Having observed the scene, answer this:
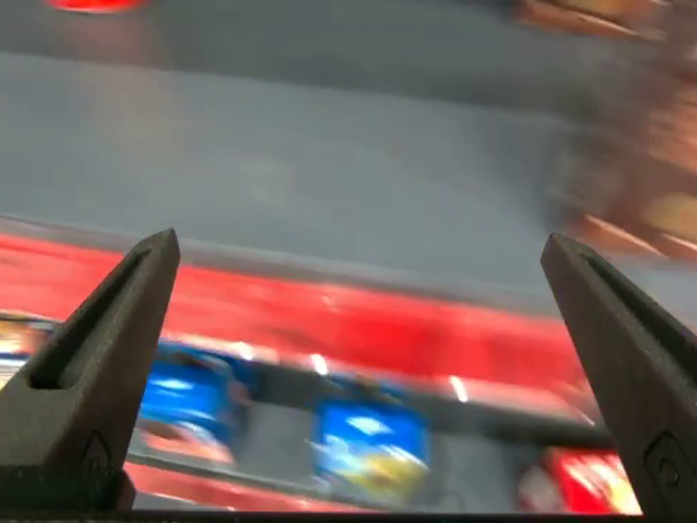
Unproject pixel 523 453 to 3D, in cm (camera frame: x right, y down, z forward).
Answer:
(19.4, 21.6, 54.8)

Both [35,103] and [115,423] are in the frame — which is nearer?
[115,423]

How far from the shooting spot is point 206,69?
0.295 meters

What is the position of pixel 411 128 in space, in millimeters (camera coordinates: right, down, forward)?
(33, -72, 262)

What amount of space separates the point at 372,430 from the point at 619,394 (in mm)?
360

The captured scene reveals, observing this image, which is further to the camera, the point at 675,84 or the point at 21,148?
the point at 21,148

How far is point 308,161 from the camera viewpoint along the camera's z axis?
0.241 metres

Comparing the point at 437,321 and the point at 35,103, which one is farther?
the point at 35,103

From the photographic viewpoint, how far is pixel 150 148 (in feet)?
0.801

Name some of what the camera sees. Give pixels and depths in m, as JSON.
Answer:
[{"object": "grey shelf", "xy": [305, 160], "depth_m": 0.242}]

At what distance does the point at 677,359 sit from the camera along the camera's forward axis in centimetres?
8.7

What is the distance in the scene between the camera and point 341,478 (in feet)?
1.585

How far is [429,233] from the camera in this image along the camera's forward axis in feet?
0.700

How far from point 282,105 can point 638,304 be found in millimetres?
222

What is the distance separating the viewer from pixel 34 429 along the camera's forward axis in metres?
0.066

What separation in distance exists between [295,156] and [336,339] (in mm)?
97

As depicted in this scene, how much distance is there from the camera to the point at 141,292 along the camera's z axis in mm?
98

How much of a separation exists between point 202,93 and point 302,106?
0.061 m
